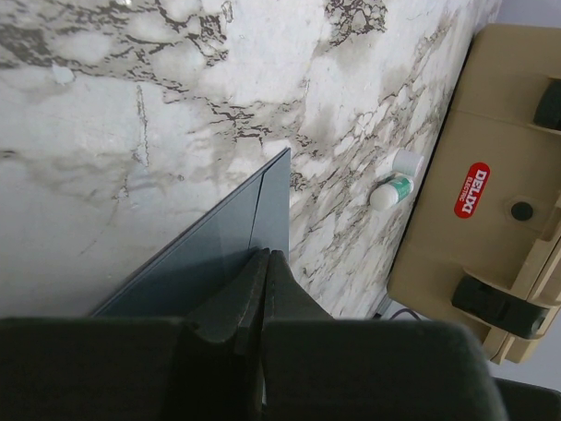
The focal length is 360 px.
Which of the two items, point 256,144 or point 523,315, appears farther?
point 523,315

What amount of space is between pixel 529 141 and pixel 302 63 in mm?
423

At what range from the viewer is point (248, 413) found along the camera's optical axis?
0.074 metres

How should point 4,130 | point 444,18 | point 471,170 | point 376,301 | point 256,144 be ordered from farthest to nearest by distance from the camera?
1. point 376,301
2. point 471,170
3. point 444,18
4. point 256,144
5. point 4,130

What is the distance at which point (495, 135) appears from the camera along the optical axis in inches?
17.78

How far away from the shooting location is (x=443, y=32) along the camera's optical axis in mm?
297

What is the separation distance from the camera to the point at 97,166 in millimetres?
73

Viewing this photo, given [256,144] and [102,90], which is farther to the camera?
[256,144]

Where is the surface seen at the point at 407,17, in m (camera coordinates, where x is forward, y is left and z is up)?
(0.206, -0.073, 0.111)

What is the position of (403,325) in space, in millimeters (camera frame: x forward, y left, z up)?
(34, -12, -11)

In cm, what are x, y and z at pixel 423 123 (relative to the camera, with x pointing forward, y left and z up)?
(37.4, -15.0, 9.1)

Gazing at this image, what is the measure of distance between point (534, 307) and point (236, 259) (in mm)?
477

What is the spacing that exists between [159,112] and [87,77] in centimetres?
1.8

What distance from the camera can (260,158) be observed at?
0.125 meters

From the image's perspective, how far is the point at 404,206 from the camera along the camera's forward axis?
0.462m

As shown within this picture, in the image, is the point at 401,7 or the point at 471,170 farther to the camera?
the point at 471,170

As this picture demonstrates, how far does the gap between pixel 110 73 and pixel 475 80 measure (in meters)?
0.495

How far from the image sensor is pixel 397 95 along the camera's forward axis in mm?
247

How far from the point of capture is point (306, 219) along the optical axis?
0.184 metres

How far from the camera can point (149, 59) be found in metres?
0.075

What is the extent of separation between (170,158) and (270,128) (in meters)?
0.045

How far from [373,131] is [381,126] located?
16 mm

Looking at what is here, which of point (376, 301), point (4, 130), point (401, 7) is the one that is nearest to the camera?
point (4, 130)
